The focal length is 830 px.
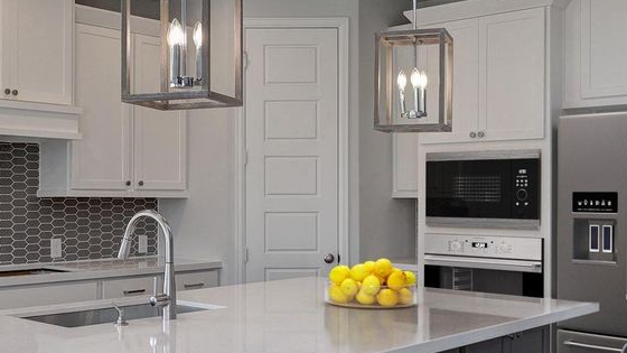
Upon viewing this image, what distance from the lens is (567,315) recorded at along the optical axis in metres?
3.10

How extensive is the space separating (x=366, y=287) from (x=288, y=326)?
49 cm

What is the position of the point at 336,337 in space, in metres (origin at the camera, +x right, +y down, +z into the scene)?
(0.07, 0.47, 2.42)

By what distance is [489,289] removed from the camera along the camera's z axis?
4887mm

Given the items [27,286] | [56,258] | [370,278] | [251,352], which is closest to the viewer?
[251,352]

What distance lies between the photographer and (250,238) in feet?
17.3

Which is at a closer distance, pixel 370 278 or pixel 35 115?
pixel 370 278

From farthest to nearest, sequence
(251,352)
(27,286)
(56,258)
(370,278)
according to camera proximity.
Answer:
1. (56,258)
2. (27,286)
3. (370,278)
4. (251,352)

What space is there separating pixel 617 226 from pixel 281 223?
1970 mm

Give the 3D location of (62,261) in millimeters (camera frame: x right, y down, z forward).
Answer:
(-1570, 532, 5040)

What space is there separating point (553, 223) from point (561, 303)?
53.8 inches

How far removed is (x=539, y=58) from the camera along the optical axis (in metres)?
4.72

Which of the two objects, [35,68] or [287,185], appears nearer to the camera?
[35,68]

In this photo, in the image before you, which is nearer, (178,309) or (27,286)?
(178,309)

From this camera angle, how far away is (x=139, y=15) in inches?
211

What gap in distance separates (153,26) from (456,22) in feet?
5.88

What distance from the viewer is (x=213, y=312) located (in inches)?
113

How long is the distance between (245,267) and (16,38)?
1.99m

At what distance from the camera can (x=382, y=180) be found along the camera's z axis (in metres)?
5.51

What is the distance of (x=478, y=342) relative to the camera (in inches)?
116

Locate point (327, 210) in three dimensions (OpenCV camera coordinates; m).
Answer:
(0.08, 0.21, 5.29)

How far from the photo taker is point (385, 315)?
2.92 metres

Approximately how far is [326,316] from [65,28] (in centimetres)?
263
